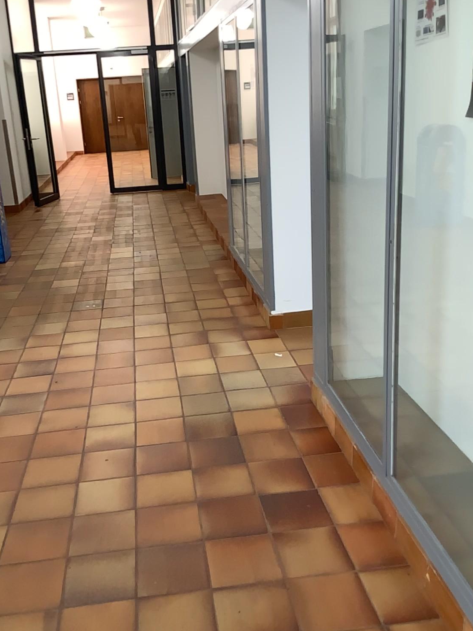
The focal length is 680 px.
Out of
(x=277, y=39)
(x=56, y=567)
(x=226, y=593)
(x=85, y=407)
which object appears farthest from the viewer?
(x=277, y=39)

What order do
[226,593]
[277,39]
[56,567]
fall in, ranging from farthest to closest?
1. [277,39]
2. [56,567]
3. [226,593]

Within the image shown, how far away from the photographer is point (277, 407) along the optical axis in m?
3.57

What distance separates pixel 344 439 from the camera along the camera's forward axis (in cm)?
291

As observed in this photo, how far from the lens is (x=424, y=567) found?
7.40ft

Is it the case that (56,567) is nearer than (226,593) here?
No

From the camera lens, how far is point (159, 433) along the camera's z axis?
334 centimetres

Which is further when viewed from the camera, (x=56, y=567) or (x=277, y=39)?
(x=277, y=39)

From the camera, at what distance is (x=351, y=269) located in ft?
11.1

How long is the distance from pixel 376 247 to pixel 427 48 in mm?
958

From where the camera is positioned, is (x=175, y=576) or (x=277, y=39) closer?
(x=175, y=576)

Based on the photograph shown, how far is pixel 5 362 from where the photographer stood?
4267 mm

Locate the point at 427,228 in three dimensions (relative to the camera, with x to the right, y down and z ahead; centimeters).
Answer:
(84, -38, 300)

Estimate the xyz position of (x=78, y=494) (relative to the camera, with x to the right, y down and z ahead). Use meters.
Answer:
(-0.66, 0.75, 2.85)

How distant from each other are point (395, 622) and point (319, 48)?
2244 millimetres

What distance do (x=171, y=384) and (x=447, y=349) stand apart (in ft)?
5.34

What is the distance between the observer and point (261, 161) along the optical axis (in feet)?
14.5

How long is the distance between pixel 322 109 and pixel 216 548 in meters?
1.89

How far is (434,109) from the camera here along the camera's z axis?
9.09ft

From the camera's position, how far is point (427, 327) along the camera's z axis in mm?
3061

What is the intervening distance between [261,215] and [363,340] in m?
1.41

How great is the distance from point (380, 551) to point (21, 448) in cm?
173

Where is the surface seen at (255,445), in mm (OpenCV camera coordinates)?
(85, 604, 3187)
